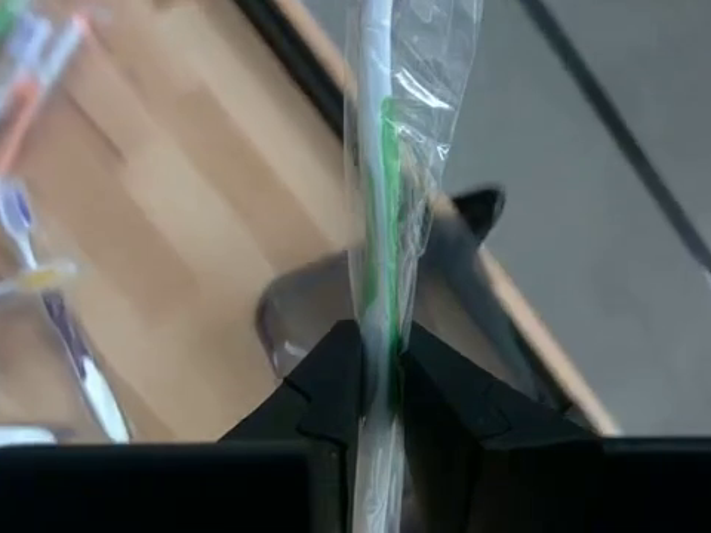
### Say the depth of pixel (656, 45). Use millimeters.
Roughly 1625 mm from the viewpoint.

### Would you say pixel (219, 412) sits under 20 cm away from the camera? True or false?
false

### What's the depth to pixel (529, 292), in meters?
1.398 m.

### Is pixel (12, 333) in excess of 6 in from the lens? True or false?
true

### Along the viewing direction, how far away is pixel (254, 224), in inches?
13.0 in or so.

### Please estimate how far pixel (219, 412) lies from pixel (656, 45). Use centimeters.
It's about 189.8 cm.

